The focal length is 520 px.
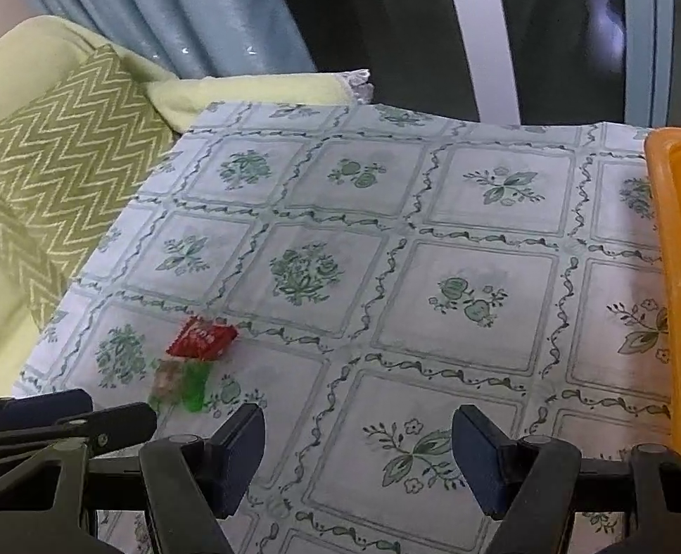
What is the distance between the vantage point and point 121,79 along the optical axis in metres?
0.942

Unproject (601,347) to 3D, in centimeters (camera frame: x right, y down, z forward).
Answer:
(12.7, 3.4, 23.3)

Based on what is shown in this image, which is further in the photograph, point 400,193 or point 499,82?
point 499,82

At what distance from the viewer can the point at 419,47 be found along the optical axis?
4.163 feet

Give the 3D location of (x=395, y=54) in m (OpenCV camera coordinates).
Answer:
(0.144, -0.594, 1.316)

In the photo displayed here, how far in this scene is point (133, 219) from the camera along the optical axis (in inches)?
16.56

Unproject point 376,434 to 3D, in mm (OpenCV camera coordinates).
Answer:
(17, 75, 245)

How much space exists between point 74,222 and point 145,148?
20.8 cm

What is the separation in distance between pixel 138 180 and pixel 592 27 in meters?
0.925

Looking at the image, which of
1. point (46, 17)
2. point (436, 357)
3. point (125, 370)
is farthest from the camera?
point (46, 17)

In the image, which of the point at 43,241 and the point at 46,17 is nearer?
the point at 43,241

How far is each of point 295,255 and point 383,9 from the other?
3.739ft

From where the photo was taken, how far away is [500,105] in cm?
106.6

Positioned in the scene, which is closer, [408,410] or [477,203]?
[408,410]

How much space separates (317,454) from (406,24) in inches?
49.27

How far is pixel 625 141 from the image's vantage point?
0.316 metres

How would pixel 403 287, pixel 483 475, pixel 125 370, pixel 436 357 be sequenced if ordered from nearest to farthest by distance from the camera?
pixel 483 475
pixel 436 357
pixel 403 287
pixel 125 370

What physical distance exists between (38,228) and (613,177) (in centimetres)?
87.6

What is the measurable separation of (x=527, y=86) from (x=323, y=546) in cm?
109.5

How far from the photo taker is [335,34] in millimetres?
1202

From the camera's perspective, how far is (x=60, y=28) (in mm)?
959

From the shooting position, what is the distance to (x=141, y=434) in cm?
23.0

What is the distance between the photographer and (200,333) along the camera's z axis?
11.80 inches
